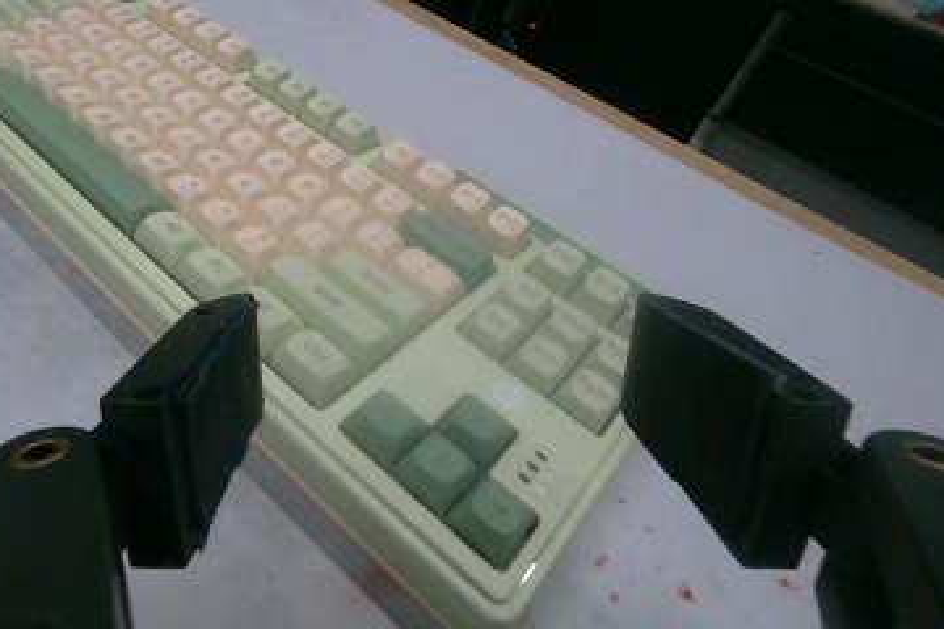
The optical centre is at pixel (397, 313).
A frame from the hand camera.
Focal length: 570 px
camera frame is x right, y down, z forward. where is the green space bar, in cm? -12.5, -6.3, 21.3
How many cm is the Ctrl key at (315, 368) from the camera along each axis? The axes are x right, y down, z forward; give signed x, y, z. -2.4, 1.6, 16.6
